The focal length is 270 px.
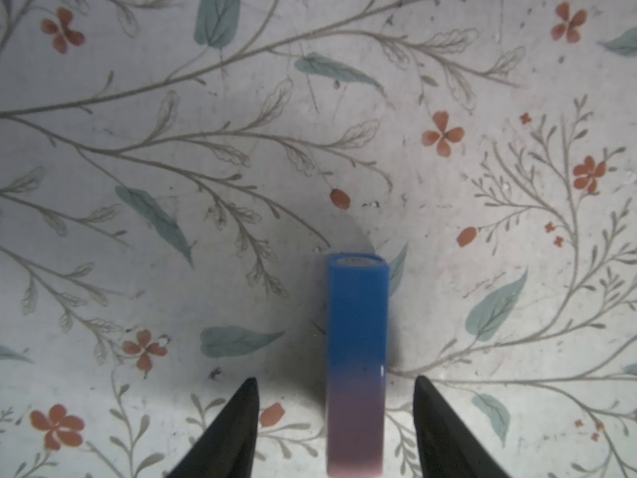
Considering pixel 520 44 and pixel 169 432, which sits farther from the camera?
pixel 169 432

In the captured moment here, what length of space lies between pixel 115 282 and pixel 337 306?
0.267 feet

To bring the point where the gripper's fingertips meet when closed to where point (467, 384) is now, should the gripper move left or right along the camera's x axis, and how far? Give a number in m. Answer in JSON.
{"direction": "right", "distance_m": 0.055}

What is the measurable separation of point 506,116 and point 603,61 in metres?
0.037

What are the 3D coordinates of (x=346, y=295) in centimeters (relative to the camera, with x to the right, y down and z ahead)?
(0.9, 1.6, 7.9)

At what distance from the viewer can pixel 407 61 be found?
8.8 centimetres

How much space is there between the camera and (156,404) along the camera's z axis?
10.7 cm

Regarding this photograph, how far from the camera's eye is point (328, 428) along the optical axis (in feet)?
0.279

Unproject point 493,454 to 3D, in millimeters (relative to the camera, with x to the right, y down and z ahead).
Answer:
(74, 86, 109)

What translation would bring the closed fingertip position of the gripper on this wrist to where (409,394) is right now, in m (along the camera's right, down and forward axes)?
(0.031, 0.008, 0.010)

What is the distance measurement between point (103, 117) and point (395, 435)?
153mm

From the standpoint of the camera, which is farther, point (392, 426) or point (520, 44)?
point (392, 426)

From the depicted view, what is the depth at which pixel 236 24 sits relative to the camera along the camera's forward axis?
8.8 cm

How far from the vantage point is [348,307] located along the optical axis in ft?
0.262

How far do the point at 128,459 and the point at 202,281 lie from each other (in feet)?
0.251

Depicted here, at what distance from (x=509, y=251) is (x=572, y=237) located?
0.081 ft

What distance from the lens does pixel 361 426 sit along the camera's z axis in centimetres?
8.4

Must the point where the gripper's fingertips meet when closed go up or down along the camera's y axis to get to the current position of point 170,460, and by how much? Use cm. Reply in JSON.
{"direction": "down", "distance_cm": 3.3}

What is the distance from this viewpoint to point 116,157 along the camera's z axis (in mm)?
94

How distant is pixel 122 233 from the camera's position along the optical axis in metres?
0.098

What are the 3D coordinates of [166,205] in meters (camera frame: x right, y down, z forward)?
(-0.052, -0.011, 0.096)

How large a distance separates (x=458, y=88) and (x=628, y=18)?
62mm

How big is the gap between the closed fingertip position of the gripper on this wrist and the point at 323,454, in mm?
36

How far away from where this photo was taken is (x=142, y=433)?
0.109 meters
